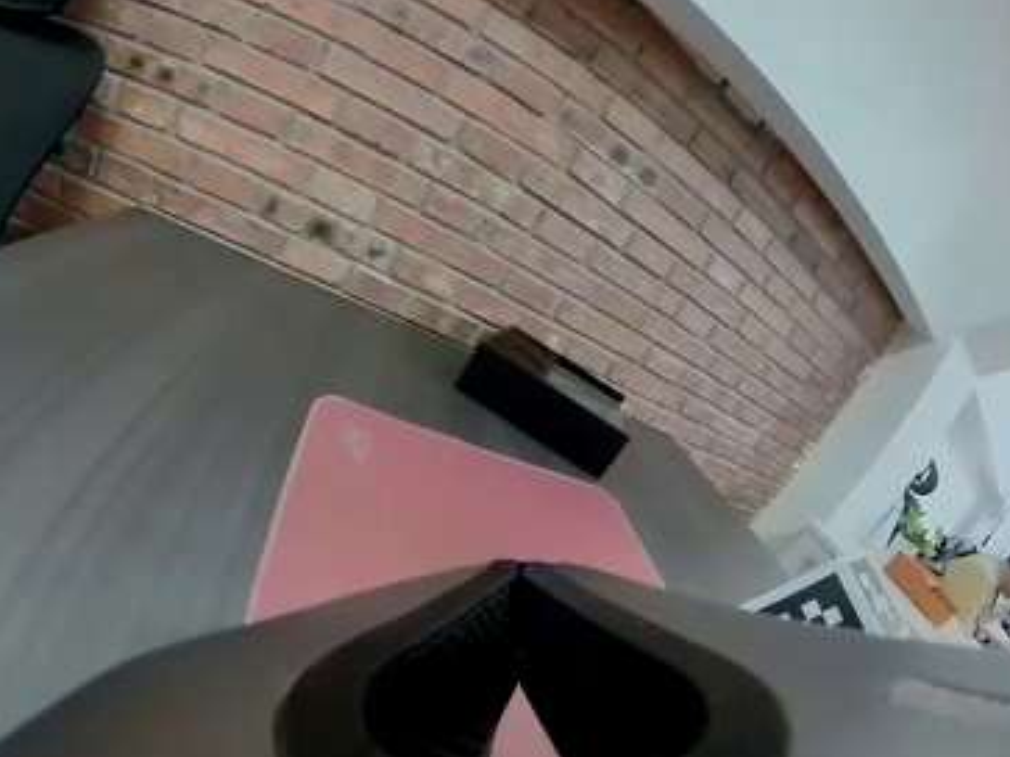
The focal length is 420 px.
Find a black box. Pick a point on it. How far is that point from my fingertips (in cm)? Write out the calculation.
Where the fingertips would meet: pixel (541, 555), depth ≈ 11.0 cm
Black box: pixel (543, 393), depth ≈ 57.1 cm
Ahead = object depth − fingertip depth = 57.1 − 11.0 = 46.1 cm
Right of the fingertips ≈ 3.5 cm
Down from the fingertips ≈ -1.1 cm
Total distance = √(ahead² + right² + down²) = √(46.1² + 3.5² + (-1.1)²) = 46.2 cm
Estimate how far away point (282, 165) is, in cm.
56.4
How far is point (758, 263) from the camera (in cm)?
83.6
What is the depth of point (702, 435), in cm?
102.2
